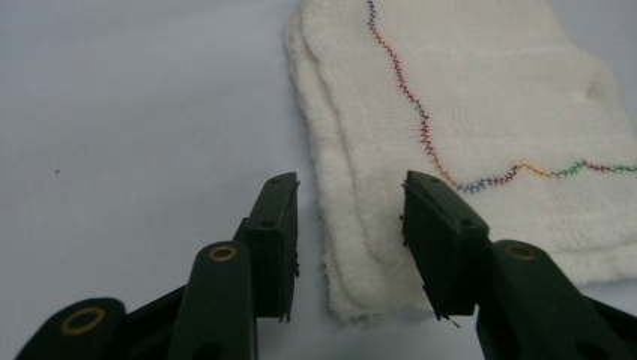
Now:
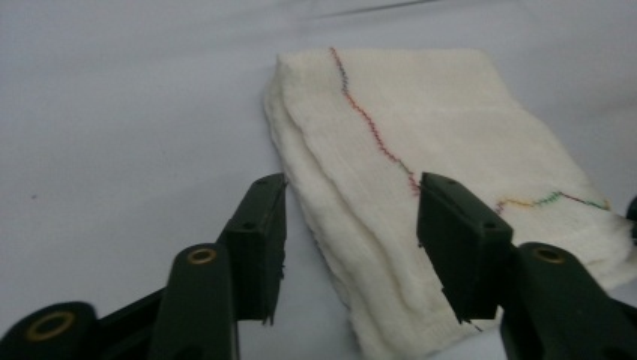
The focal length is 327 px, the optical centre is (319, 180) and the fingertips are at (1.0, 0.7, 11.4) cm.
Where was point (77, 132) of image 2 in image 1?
[94, 101]
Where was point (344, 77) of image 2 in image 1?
[373, 10]
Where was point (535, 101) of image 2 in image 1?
[606, 40]
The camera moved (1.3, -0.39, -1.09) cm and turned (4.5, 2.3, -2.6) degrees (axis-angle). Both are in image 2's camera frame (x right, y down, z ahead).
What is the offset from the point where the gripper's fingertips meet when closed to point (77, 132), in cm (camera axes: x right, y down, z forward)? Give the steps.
Same point in image 1: (94, 101)
Lens distortion: small, but the shift is too small to rely on once the turn is undone
Depth by eye ≈ 14.4 cm
Right of the camera = (x - centre x) * depth / focal length = (77 - 319) * 14.4 / 327 = -10.7 cm
Down from the camera = (y - centre y) * depth / focal length = (132 - 180) * 14.4 / 327 = -2.1 cm
From the fingertips = (right, down, depth) - fingertips = (-10.7, -2.1, 14.4) - (1.0, 0.7, 11.4) = (-11.7, -2.8, 3.0) cm
Would closing now pinch that exact spot? no
